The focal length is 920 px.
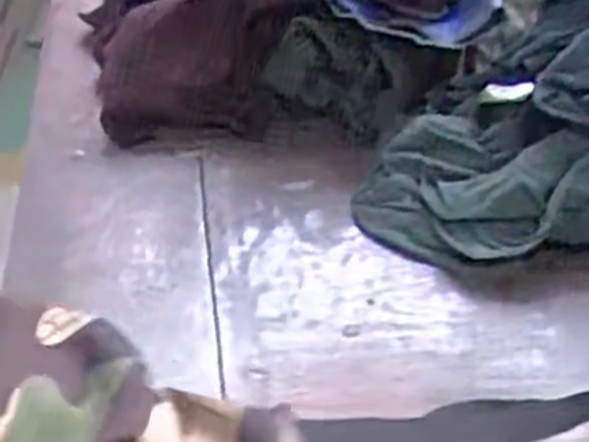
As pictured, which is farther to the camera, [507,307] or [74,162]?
[74,162]

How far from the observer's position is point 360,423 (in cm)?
40.0

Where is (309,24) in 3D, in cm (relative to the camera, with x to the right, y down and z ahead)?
(1.0, -12.1, 57.1)

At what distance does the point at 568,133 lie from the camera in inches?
19.25

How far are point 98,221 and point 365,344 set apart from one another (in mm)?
183

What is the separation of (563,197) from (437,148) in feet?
0.254

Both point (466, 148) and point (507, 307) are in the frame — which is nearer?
point (507, 307)

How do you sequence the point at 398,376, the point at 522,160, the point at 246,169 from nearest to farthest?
the point at 398,376 → the point at 522,160 → the point at 246,169

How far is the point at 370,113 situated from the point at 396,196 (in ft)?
0.282

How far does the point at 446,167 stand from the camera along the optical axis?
0.504m

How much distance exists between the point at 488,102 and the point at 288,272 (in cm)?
15.1

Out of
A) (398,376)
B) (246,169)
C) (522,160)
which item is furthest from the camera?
(246,169)

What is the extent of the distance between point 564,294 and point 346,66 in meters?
0.205

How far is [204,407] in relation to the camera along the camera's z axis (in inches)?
11.03

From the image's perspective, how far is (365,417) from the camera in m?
0.404

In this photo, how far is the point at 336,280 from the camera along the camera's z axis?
46.7 cm

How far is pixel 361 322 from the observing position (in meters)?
0.444

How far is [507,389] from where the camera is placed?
41.0 cm

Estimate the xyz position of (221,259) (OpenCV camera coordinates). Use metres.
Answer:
(-0.038, 0.020, 0.484)

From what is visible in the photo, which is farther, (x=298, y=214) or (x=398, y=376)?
(x=298, y=214)

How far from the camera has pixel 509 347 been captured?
428 millimetres

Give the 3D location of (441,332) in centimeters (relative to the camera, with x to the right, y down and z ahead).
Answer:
(7.0, 5.3, 43.8)

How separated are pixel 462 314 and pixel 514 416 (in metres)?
0.065
